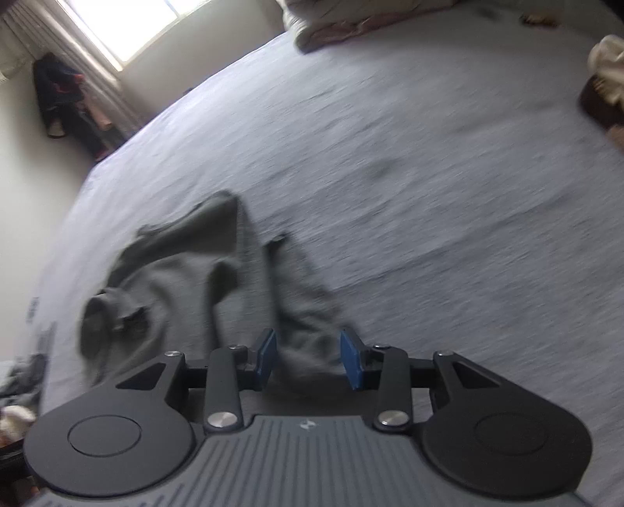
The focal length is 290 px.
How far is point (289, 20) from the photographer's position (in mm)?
726

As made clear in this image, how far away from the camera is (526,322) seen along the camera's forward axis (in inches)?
5.23

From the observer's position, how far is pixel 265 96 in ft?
1.774

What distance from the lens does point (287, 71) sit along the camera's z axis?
0.591 meters

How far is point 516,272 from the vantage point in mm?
151

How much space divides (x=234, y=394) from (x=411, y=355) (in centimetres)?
12.5

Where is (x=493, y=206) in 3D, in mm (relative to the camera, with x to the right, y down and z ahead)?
(139, -44, 181)

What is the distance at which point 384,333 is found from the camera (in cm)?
17.7

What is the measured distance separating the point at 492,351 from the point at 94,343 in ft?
1.510

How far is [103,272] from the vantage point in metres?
0.459

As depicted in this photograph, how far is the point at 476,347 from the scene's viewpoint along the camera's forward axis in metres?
0.143

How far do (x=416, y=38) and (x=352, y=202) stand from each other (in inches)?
17.93

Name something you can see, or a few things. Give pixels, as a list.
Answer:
- window [129,27]

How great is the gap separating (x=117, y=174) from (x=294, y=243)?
3.513ft

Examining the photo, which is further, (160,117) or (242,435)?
(160,117)

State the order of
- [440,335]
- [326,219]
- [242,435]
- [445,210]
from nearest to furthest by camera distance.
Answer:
[242,435]
[440,335]
[445,210]
[326,219]

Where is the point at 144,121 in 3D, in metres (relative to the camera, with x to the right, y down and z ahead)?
(-1.436, -1.269, 2.033)

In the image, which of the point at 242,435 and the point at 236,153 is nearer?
the point at 242,435
